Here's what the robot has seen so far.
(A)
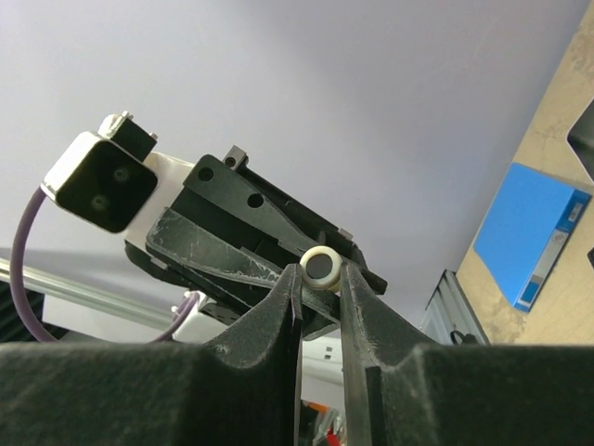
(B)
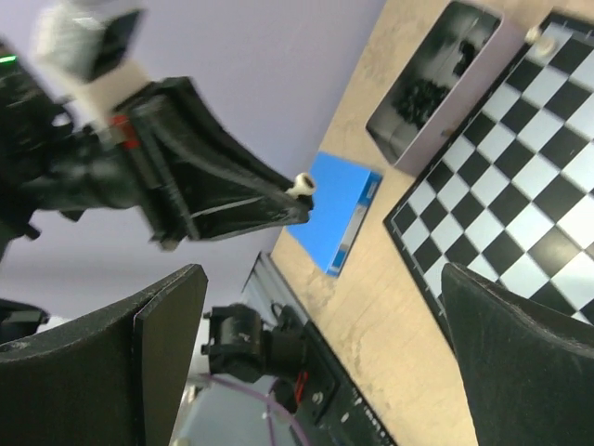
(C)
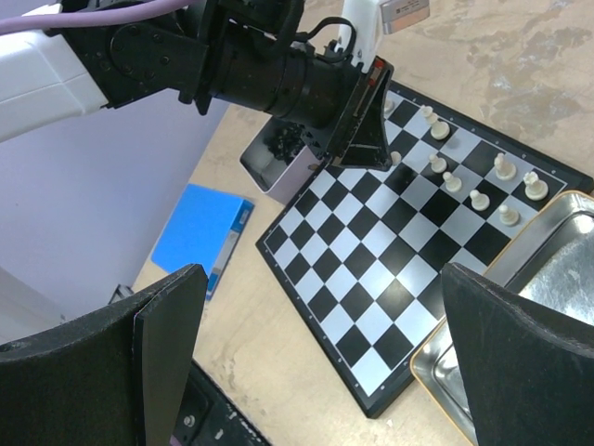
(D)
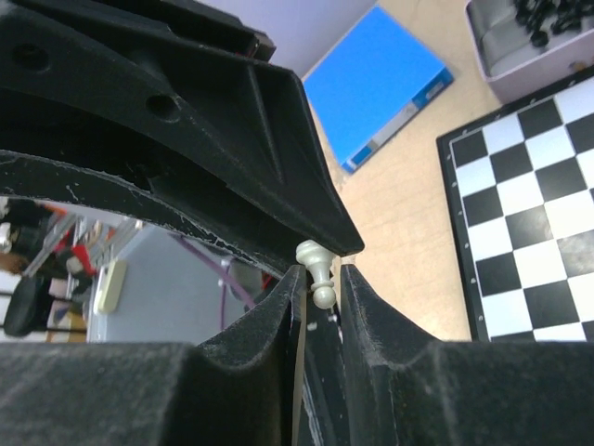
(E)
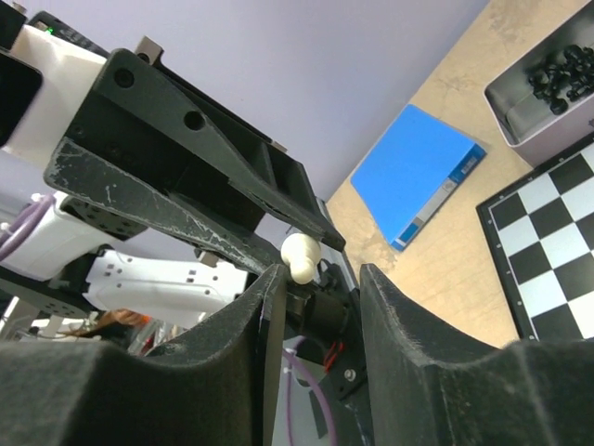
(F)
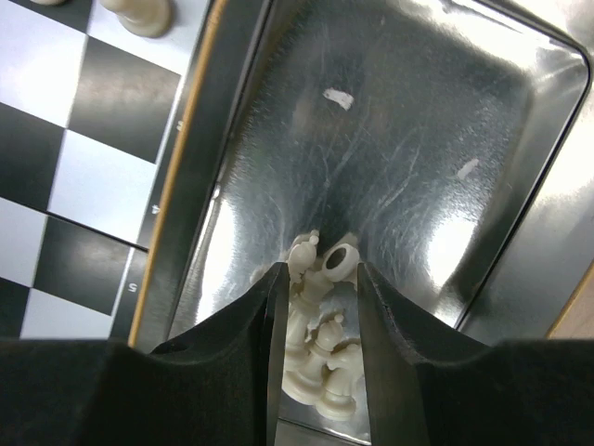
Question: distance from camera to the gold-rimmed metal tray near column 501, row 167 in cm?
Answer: ~14.6 cm

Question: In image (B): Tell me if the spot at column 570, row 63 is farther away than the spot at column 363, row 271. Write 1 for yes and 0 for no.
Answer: 0

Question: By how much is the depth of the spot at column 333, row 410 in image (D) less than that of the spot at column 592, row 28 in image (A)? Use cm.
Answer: 14.4 cm

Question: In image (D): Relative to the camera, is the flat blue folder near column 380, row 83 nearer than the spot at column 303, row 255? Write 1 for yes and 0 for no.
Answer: 0

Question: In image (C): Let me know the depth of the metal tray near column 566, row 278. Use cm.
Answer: ~30.5 cm

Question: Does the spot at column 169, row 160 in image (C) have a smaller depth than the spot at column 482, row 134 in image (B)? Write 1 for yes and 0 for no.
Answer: 0

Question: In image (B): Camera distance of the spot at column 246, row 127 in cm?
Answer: ~73.5 cm

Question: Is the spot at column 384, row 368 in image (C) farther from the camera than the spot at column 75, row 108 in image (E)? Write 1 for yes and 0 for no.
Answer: 1

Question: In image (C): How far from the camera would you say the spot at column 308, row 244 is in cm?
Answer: ~49.3 cm

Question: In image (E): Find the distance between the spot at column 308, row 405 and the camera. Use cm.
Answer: ~51.9 cm

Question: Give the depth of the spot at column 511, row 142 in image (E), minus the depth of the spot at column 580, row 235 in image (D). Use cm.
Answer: 10.9 cm

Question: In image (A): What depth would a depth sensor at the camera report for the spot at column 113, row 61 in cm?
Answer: ~70.9 cm

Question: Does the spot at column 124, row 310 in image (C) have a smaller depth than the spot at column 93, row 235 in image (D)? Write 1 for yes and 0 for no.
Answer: 1

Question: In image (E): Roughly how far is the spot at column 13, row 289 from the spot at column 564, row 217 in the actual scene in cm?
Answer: ~55.9 cm

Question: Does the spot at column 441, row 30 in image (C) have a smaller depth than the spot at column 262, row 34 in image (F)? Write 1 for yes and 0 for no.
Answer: 0

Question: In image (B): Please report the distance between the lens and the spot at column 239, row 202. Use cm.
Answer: ~27.6 cm

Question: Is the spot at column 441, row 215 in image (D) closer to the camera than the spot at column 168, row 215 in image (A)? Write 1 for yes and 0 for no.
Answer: 0

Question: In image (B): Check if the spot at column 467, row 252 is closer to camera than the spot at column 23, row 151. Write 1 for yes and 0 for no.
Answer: 0

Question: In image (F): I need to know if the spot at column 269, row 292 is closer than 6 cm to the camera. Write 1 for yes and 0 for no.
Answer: 0

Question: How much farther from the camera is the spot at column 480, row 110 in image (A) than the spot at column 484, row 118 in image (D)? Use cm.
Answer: 27.9 cm

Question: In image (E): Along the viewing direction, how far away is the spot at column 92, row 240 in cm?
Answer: ~38.4 cm

